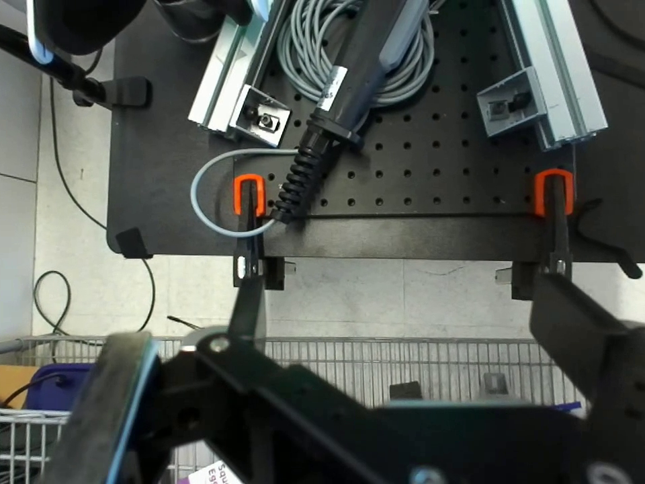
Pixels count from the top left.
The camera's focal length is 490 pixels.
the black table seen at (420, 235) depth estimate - 45.4 centimetres.
